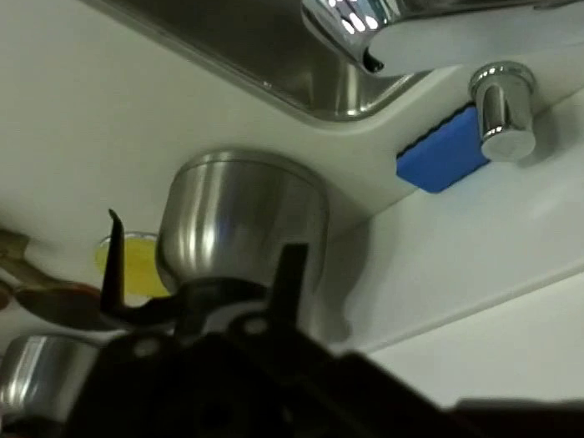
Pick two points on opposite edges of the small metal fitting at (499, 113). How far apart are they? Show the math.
True span ≈ 4.2 cm
Opposite edges: (477, 113), (533, 113)
Span in pixels = 533 - 477 = 56 px
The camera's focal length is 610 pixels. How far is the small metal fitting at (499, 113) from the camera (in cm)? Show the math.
Depth = focal length * true span / span in pixels = 610 * 4.2 / 56 = 45.8 cm
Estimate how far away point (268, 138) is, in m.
0.563
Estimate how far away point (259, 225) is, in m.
0.558
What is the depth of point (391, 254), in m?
0.611
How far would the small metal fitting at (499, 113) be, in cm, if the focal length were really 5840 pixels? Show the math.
Depth = focal length * true span / span in pixels = 5840 * 4.2 / 56 = 438.0 cm
